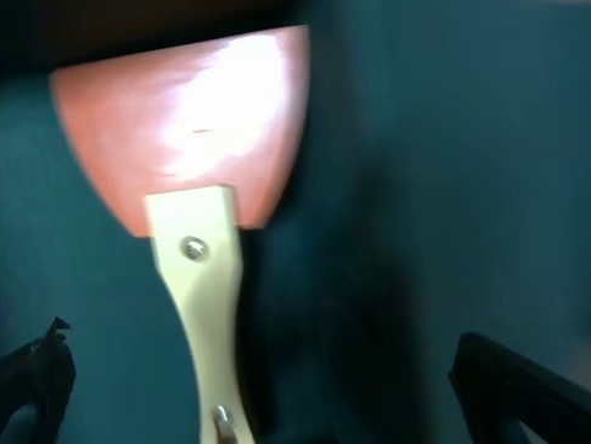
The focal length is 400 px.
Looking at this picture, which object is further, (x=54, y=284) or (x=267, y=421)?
(x=267, y=421)

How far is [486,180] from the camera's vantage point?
8.96 inches

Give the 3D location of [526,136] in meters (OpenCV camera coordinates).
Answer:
(0.128, -0.048, 0.234)

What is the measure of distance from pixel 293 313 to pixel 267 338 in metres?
0.017

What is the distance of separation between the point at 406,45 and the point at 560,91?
0.100 m

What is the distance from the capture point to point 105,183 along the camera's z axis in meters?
0.154

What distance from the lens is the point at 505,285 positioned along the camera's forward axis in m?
0.237

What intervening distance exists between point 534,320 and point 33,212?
10.69 inches

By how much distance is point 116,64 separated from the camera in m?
0.150

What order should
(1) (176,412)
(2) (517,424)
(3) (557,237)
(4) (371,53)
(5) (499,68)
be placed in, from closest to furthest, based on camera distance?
(2) (517,424)
(1) (176,412)
(4) (371,53)
(5) (499,68)
(3) (557,237)

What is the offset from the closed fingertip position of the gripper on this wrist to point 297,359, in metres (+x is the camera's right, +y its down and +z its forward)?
(0.009, 0.034, 0.105)

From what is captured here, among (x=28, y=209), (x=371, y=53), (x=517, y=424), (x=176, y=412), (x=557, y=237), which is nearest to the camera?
(x=517, y=424)

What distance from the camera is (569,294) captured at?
0.831ft

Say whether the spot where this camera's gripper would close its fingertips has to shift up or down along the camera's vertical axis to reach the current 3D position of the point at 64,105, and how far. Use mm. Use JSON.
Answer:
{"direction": "up", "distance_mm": 80}

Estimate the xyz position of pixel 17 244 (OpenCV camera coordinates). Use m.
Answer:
(-0.115, 0.009, 0.155)

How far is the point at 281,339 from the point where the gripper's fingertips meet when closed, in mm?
104

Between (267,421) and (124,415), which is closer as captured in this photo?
(124,415)

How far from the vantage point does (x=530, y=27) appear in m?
0.228

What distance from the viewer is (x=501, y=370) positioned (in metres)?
0.081

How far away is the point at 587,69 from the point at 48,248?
300mm

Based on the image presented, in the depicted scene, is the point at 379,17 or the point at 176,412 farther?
the point at 379,17

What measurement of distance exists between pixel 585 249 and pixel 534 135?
0.258ft

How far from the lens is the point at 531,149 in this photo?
0.773ft

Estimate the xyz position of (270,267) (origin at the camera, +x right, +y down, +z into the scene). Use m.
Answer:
(-0.012, 0.021, 0.191)

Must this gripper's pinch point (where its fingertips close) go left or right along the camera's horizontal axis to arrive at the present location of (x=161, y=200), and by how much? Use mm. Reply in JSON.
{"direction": "left", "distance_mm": 45}

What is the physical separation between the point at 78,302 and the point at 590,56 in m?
0.303

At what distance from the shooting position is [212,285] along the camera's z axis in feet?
0.543
